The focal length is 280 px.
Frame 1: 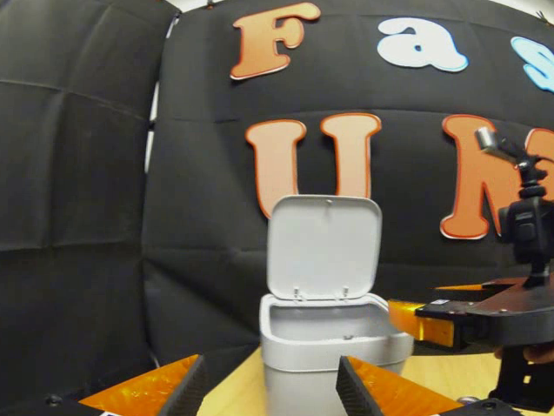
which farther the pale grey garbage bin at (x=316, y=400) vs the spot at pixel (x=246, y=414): spot at pixel (x=246, y=414)
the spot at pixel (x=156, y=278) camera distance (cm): 71.4
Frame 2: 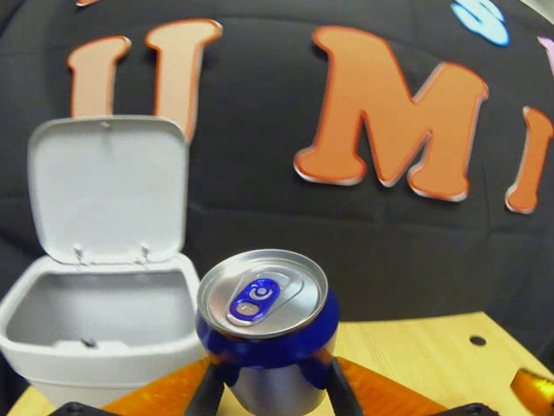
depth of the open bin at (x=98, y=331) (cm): 35.1
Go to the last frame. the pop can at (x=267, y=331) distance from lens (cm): 8.4
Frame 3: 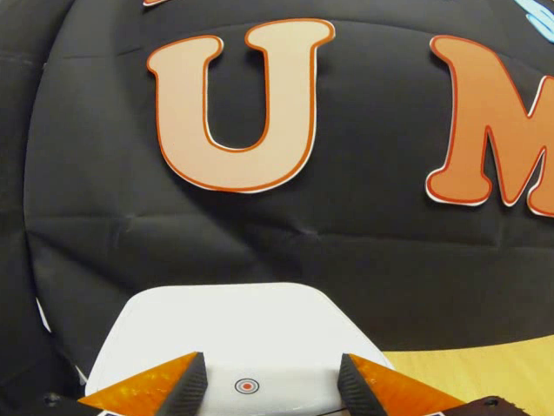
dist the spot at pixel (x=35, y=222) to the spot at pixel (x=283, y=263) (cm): 57.6
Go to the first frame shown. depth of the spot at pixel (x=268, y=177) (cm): 70.6
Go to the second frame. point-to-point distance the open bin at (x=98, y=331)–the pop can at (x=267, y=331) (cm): 43.8
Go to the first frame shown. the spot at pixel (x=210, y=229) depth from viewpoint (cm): 72.4
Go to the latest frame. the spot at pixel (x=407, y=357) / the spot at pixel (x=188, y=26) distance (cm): 90.2
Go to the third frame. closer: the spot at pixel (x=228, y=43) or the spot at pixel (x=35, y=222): spot at pixel (x=228, y=43)
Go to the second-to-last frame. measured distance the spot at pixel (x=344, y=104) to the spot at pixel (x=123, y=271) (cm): 45.6
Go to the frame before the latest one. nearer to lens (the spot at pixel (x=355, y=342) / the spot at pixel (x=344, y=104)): spot at pixel (x=344, y=104)
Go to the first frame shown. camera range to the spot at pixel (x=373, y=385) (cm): 9.7
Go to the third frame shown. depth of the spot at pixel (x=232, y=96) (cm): 42.3
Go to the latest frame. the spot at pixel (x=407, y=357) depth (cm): 46.9
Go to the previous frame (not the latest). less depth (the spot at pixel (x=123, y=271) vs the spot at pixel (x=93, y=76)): spot at pixel (x=123, y=271)
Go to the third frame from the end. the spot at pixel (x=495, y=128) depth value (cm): 50.2
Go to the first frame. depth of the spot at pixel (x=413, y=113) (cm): 57.5
